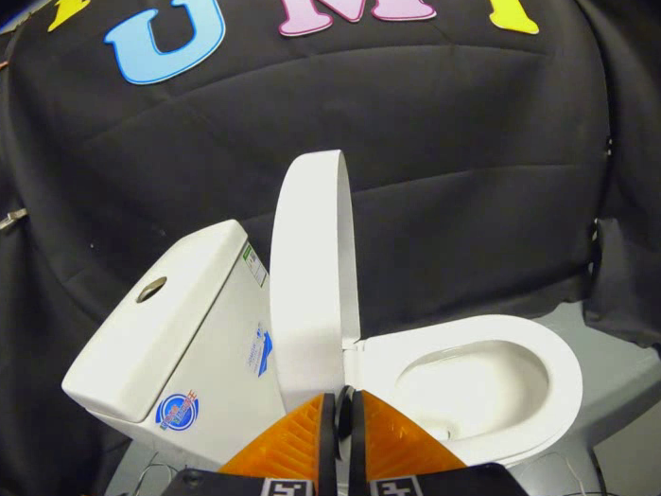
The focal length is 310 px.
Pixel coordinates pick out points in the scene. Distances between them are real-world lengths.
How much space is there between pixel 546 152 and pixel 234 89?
2.667 ft

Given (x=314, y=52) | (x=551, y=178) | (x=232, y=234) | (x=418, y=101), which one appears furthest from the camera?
(x=551, y=178)

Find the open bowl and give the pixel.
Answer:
(476, 384)

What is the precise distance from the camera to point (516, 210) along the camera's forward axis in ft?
2.489

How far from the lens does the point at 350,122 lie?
652mm

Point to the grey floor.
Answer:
(628,384)

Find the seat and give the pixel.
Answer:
(543, 350)

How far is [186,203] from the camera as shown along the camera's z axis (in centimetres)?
74.0

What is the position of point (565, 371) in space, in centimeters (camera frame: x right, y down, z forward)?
(38.2, 22.0, 35.5)

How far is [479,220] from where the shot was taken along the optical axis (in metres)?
0.777

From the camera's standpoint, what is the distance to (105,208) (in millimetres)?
731

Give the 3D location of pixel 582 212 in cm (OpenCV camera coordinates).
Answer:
(81.0, -15.5, 75.2)

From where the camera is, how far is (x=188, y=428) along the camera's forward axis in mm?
232

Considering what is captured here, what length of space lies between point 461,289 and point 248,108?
2.718ft

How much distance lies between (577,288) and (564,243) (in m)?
0.289

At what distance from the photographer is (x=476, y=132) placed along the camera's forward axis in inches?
25.71

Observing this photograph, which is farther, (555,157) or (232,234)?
(555,157)

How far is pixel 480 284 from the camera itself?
886 millimetres

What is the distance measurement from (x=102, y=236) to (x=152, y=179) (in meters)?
0.298

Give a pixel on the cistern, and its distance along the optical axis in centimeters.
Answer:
[173, 326], 27.5 centimeters

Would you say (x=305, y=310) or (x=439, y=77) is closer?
(x=305, y=310)
